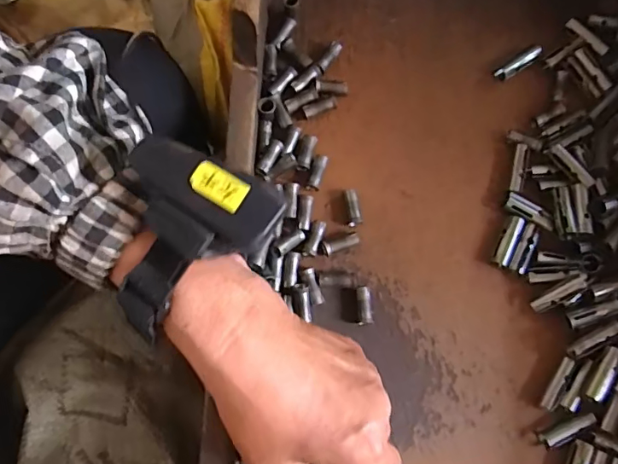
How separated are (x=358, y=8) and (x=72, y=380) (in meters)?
0.335

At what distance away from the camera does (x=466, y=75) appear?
391mm

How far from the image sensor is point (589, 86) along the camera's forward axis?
0.381 m

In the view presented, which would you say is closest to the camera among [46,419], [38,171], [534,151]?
[38,171]

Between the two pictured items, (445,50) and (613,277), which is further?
(445,50)

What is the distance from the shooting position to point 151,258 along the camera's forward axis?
23.6 centimetres

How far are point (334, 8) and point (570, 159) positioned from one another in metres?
0.208

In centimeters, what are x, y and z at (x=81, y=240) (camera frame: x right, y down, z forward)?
(-10.5, 0.4, 23.7)

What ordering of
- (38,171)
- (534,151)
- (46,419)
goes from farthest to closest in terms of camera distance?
1. (534,151)
2. (46,419)
3. (38,171)

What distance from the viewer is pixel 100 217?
23.7cm

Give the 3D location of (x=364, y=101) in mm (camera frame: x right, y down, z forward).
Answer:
(41, -97, 380)

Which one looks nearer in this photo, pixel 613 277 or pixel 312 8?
pixel 613 277

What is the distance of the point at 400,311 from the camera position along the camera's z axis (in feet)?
1.152

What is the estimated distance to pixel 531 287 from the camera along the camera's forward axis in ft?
1.158

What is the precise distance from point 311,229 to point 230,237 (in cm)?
12.8

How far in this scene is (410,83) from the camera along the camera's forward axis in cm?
38.9

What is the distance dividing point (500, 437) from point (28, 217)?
1.014ft

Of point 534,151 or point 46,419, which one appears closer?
point 46,419

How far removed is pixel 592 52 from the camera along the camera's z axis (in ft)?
1.271

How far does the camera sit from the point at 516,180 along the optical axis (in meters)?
0.361

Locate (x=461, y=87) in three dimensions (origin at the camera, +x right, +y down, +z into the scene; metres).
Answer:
(0.116, -0.110, 0.389)
